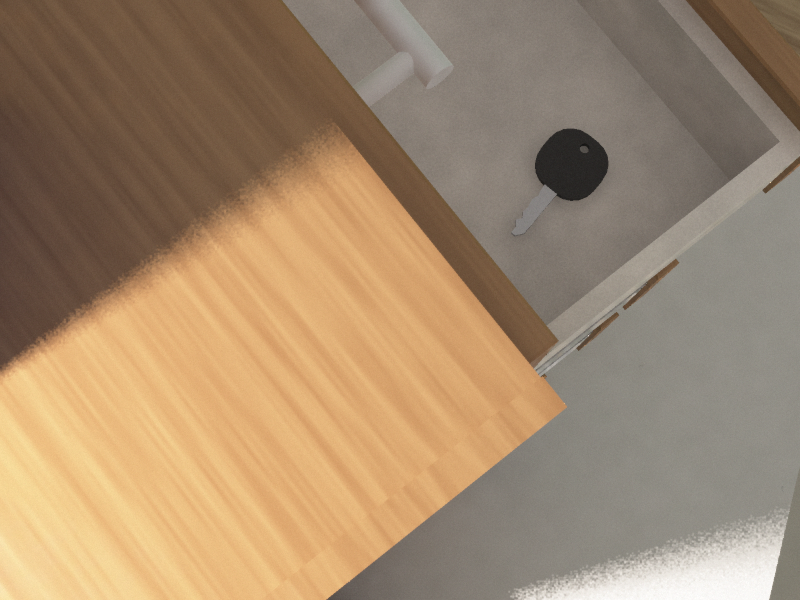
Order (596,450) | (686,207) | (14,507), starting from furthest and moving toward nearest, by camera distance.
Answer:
(596,450) > (686,207) > (14,507)

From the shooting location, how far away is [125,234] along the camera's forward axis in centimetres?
33.7

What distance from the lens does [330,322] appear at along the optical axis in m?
0.333

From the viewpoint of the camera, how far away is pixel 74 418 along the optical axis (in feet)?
1.078

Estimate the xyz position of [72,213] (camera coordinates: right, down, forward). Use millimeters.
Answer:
(-85, -23, 337)

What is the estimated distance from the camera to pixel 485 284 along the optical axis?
1.137 feet

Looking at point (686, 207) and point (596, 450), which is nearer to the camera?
point (686, 207)

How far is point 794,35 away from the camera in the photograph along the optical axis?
84.2cm

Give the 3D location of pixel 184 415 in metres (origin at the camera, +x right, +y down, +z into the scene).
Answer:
(-0.055, 0.029, 0.329)

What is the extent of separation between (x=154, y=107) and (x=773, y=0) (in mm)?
608

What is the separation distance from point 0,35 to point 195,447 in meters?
0.122

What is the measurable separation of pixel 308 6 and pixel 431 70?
163mm

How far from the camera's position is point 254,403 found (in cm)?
32.9

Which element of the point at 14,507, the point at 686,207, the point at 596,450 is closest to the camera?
the point at 14,507

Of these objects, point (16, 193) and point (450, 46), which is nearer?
point (16, 193)

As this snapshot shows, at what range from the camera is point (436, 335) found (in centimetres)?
33.2

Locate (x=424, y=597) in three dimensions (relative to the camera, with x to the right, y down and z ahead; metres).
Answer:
(0.015, 0.179, 0.781)

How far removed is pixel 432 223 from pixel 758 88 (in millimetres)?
177

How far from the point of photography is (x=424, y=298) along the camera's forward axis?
33.4cm

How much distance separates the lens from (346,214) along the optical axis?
33.7 centimetres

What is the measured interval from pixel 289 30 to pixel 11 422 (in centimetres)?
12.9

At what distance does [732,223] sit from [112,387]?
57.1cm
